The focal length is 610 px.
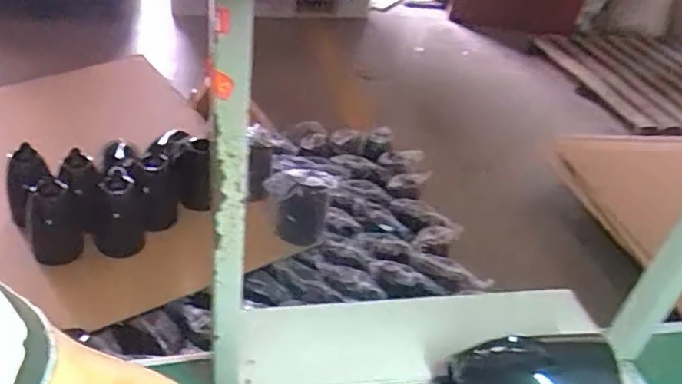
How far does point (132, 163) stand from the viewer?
5.129 feet

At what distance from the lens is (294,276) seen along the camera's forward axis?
1508 mm

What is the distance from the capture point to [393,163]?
6.399 ft

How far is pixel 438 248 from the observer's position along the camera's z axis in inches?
66.15

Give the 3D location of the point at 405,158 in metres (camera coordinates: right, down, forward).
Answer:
(0.202, -0.106, 1.978)

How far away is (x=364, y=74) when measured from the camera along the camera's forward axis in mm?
2923

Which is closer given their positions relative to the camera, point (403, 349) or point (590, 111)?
point (403, 349)

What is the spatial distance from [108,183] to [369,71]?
1734 millimetres

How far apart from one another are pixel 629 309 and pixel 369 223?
3.033ft

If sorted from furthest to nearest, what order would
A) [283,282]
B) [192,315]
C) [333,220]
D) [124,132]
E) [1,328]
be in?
1. [124,132]
2. [333,220]
3. [283,282]
4. [192,315]
5. [1,328]

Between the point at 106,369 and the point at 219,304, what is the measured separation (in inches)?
10.58

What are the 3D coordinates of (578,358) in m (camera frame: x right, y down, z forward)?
(0.282, 0.199, 0.746)

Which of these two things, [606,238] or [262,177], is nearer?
[262,177]

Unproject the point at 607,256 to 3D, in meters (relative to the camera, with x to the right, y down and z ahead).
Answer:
(0.895, 0.220, 2.139)

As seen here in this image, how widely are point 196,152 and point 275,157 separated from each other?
1.222 feet

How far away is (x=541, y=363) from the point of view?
0.732m

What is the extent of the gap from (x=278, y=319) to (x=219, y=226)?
31.6 centimetres

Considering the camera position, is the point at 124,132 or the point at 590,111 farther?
the point at 590,111

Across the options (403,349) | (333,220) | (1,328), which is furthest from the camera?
(333,220)

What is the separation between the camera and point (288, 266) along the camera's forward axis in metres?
1.515

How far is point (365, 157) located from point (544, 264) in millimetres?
741

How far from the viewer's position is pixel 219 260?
61.8 cm

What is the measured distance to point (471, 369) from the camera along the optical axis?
752 millimetres
